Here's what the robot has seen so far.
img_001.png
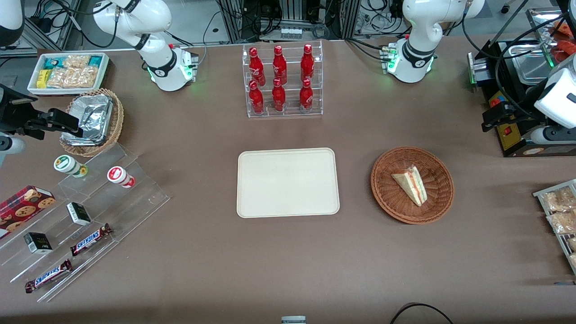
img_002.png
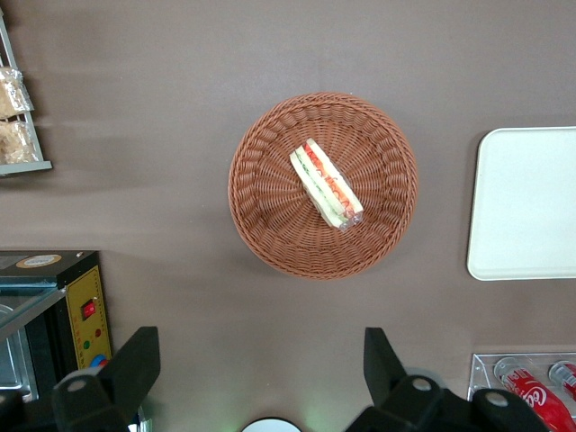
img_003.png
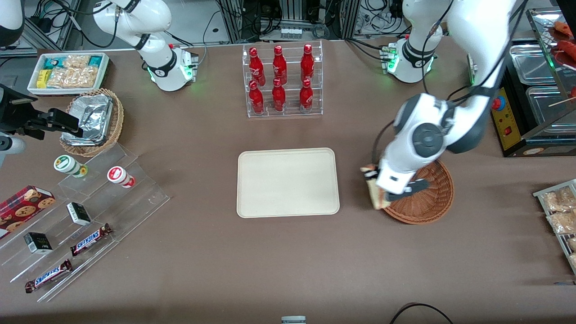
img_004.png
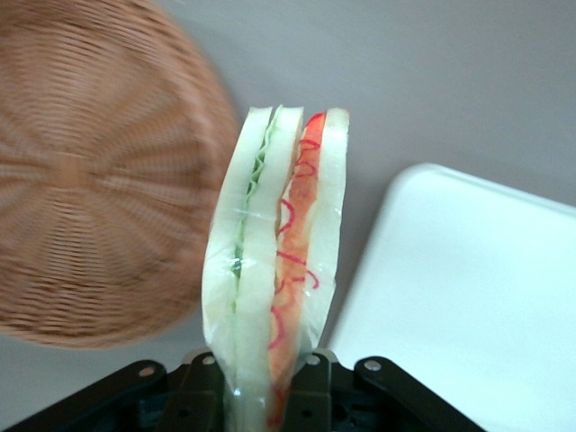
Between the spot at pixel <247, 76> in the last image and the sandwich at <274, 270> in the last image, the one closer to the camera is the sandwich at <274, 270> in the last image.
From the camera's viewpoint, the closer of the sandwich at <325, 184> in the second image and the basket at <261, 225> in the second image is the sandwich.
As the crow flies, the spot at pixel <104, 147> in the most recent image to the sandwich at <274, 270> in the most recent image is 23.1 centimeters.
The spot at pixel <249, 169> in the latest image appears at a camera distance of 14.5 centimeters.
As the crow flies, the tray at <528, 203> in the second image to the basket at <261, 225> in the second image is 46.0 centimeters.
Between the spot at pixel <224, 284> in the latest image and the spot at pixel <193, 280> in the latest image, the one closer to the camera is the spot at pixel <224, 284> in the latest image.
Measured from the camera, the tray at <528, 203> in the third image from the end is 59.7 centimeters away.
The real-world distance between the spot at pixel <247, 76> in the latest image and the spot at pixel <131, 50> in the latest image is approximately 8.6 centimeters.
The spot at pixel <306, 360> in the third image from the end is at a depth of 67.4 centimeters.
